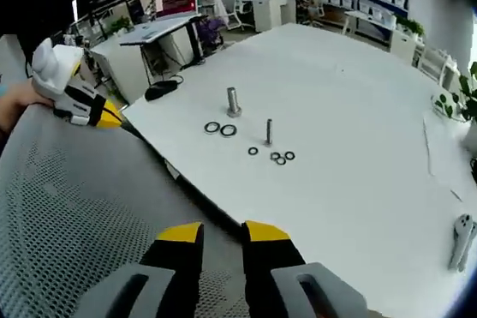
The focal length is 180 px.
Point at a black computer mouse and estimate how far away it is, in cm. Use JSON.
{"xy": [158, 88], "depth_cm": 51.7}
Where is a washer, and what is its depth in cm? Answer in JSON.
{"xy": [229, 130], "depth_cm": 37.4}
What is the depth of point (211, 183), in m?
0.302
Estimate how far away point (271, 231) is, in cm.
9.0
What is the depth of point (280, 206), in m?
0.252
